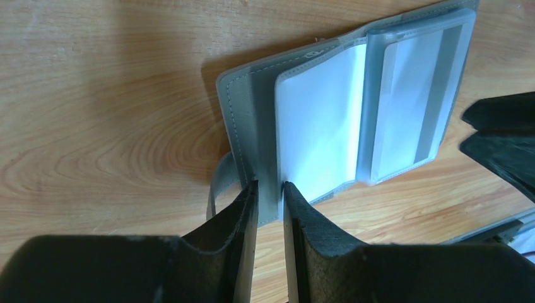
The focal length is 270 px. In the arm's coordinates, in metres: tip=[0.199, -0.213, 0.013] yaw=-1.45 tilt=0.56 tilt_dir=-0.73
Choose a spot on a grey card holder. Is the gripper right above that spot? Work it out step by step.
Grey card holder: pixel (337, 106)
Where the gripper would land: (269, 186)
Error right in the picture ≈ 0.036 m
Error up in the picture ≈ 0.041 m
Picture right, in the arm's axes = (cos(yaw), sin(yaw)) = (cos(-1.45), sin(-1.45)) = (0.121, -0.993)
Picture up, in the arm's axes = (-sin(yaw), cos(yaw)) = (0.993, 0.121)
Move = error right · picture right + error up · picture up = 0.036 · (0.121, -0.993) + 0.041 · (0.993, 0.121) = (0.045, -0.031) m
Target = tip + move = (0.199, -0.213) + (0.045, -0.031) = (0.244, -0.244) m
Distance to move = √(0.045² + (-0.031)²) = 0.055 m
Lined up (within 0.02 m)? 0.055 ≥ 0.02, so no
